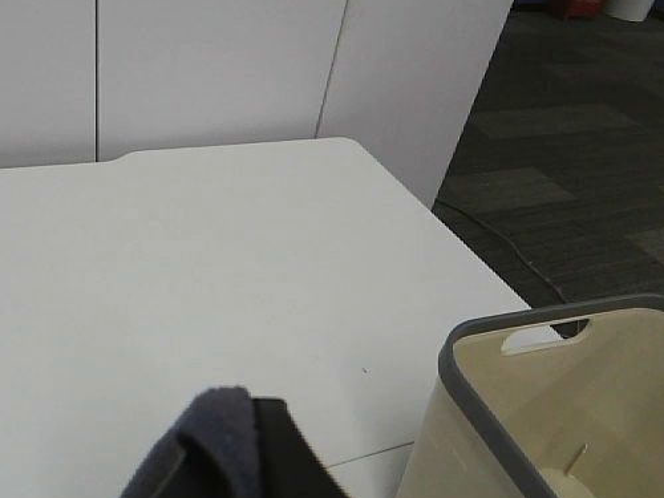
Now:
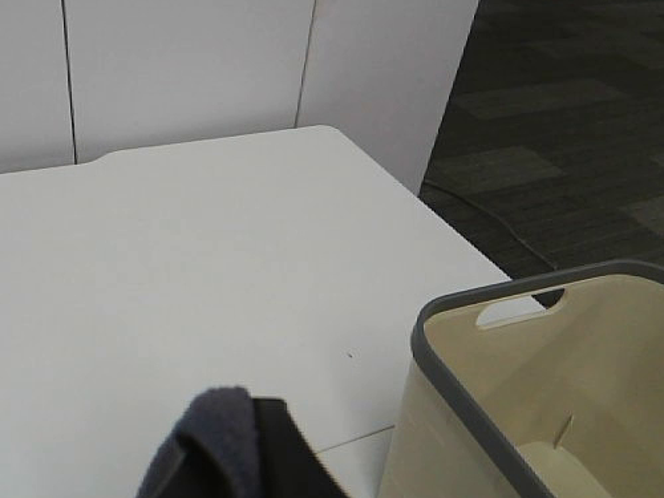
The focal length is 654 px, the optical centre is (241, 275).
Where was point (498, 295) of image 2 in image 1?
[525, 322]
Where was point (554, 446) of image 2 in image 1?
[565, 474]
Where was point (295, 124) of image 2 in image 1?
[315, 134]
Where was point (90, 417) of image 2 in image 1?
[105, 417]
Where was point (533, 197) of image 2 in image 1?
[541, 219]
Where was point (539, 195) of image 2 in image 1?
[547, 218]
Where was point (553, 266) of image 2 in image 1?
[558, 290]
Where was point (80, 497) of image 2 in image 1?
[92, 497]
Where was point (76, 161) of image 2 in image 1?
[97, 159]
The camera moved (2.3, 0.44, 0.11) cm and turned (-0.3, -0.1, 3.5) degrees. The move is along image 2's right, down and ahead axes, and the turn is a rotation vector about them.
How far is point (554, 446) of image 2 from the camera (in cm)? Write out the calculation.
Match in image 1: (565, 474)
Lens distortion: small
Without the rotation = (565, 474) rotated by (0.3, 0.1, -3.5) degrees = (577, 450)
Shift in x = 577 - 554 = 23 px
Pixels from centre = 577 - 241 = 336 px
Depth = (focal length * move right - pixels from centre * move ahead) / shift = (654 * 2.3 - 336 * 0.11) / 23 = (1504.2 - 36.96) / 23 = 1467.24 / 23 = 63.8 cm
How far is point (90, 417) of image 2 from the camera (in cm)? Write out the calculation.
Match in image 1: (105, 417)
Lens distortion: small
Without the rotation = (105, 417) rotated by (0.3, 0.1, -3.5) degrees = (115, 421)
Shift in x = 115 - 90 = 25 px
Pixels from centre = 115 - 241 = -126 px
Depth = (focal length * move right - pixels from centre * move ahead) / shift = (654 * 2.3 - (-126) * 0.11) / 25 = (1504.2 - (-13.86)) / 25 = 1518.06 / 25 = 60.7 cm
